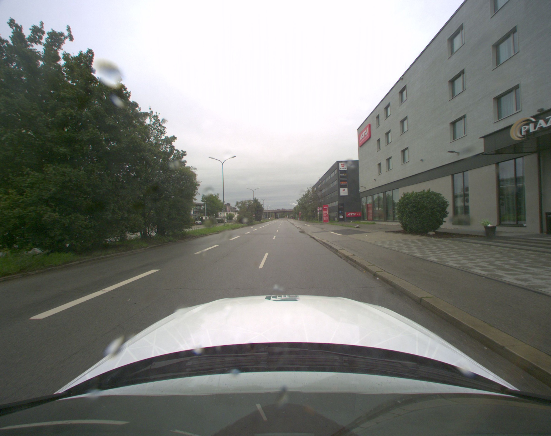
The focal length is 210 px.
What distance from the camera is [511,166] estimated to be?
11.7 metres

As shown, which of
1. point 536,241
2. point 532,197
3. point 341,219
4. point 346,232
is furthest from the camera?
point 341,219

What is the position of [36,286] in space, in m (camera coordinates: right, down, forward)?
(-5.68, 1.61, 4.82)

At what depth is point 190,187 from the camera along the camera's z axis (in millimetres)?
14876

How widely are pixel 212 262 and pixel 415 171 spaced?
68.1 ft

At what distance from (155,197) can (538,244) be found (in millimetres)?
17229

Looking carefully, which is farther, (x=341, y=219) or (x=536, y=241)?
(x=341, y=219)

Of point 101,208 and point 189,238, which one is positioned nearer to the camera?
point 101,208

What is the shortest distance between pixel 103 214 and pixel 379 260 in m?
10.7

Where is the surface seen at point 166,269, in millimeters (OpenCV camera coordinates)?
(-3433, 1587, 6300)

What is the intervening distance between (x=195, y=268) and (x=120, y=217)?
5.47m

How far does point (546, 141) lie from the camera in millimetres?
9898

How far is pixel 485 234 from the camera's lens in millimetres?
10516

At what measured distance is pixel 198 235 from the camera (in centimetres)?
1727

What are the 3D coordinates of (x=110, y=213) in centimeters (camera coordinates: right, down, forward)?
(-701, -14, 854)

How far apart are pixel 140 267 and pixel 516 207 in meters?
18.2

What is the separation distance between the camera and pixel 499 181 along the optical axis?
40.3ft

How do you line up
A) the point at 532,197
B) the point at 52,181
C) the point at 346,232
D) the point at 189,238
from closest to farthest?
the point at 52,181 < the point at 532,197 < the point at 189,238 < the point at 346,232

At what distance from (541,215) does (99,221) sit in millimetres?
20453

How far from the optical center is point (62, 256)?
22.8 ft

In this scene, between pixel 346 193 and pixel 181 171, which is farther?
pixel 346 193

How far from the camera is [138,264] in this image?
23.1ft

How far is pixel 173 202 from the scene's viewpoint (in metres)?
13.7
